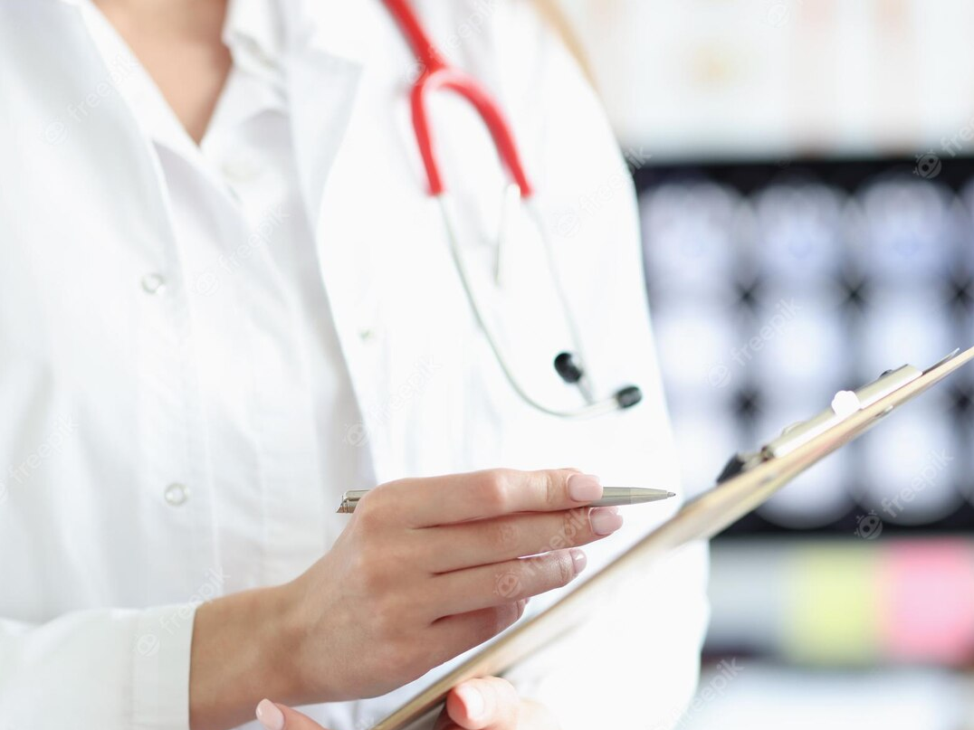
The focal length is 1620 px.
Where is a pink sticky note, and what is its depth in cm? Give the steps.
Pixel: (933, 602)
Edge pixels: (927, 540), (940, 661)
Apparent span = √((940 − 927)² + (661 − 540)²) = 122 px
Actual span ≈ 7.6 cm
Distance from the camera = focal length × actual span / apparent span = 1620 × 7.6 / 122 = 100.9 cm
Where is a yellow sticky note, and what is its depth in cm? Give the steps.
Pixel: (833, 604)
Edge pixels: (825, 663), (839, 545)
Apparent span = √((839 − 825)² + (663 − 545)²) = 119 px
Actual span ≈ 7.5 cm
Distance from the camera = focal length × actual span / apparent span = 1620 × 7.5 / 119 = 102.1 cm
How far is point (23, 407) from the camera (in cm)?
38.6
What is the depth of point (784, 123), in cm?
101.9
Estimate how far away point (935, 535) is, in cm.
102.1
